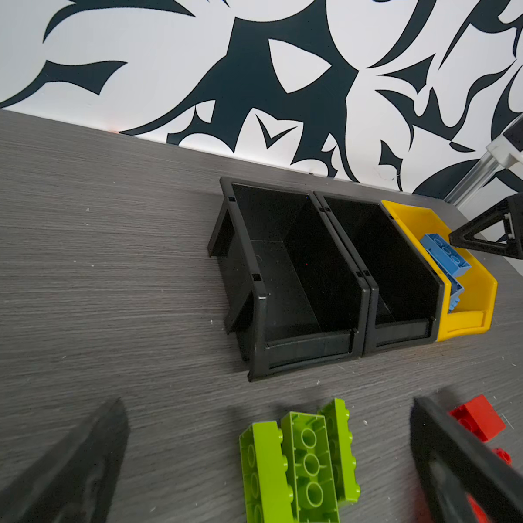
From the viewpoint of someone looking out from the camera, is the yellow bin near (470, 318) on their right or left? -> Right.
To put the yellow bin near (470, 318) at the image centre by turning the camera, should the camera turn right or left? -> Right.
